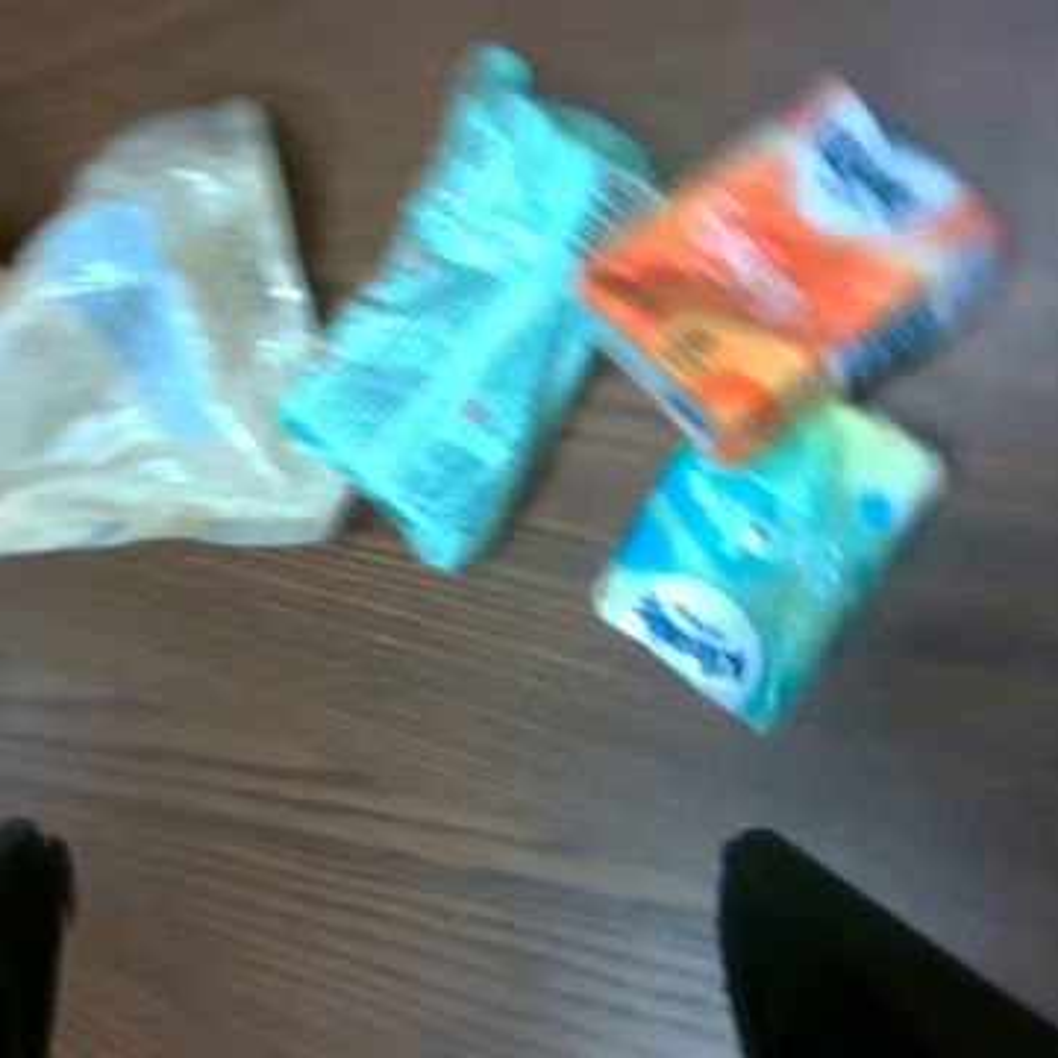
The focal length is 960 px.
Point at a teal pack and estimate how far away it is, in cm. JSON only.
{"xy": [430, 409], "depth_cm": 25.2}
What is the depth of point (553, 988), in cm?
28.5
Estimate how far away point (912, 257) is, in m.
0.189
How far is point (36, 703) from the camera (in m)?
0.392
